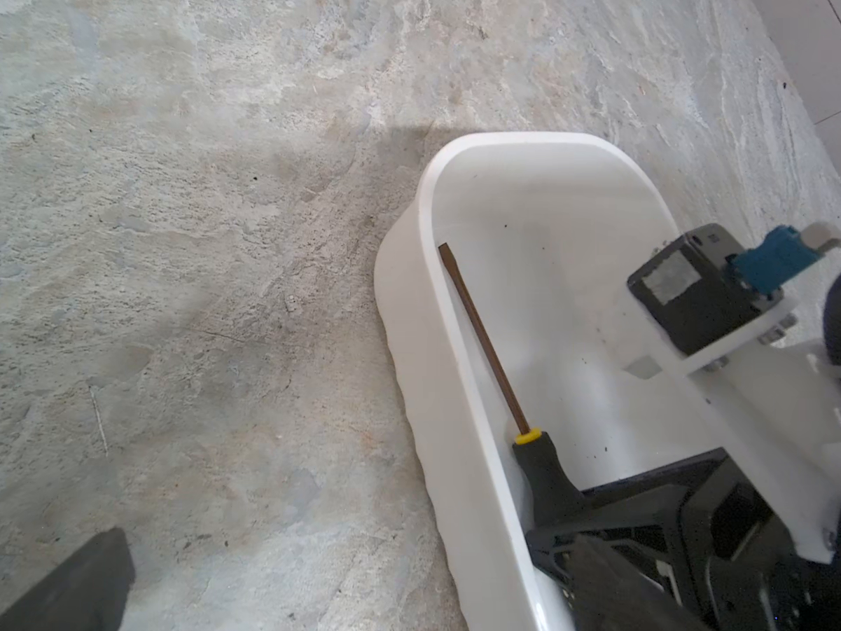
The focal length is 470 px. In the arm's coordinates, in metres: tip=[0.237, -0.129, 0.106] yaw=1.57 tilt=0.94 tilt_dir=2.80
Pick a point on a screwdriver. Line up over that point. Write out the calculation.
Screwdriver: pixel (557, 498)
Going straight down, the gripper lands at: (254, 502)
Gap right in the picture ≈ 0.136 m
Gap up in the picture ≈ -0.001 m
Picture right, in the arm's axes = (cos(yaw), sin(yaw)) = (cos(1.57), sin(1.57)) = (0.001, 1.000)
Picture up, in the arm's axes = (-sin(yaw), cos(yaw)) = (-1.000, 0.001)
Move = gap right × picture right + gap up × picture up = 0.136 × (0.001, 1.000) + (-0.001) × (-1.000, 0.001) = (0.001, 0.136) m
New position = tip + move = (0.237, -0.129) + (0.001, 0.136) = (0.238, 0.007) m
Length of the move = √(0.001² + 0.136²) = 0.136 m
Lined up before the move (within 0.02 m)? 0.136 ≥ 0.02, so no
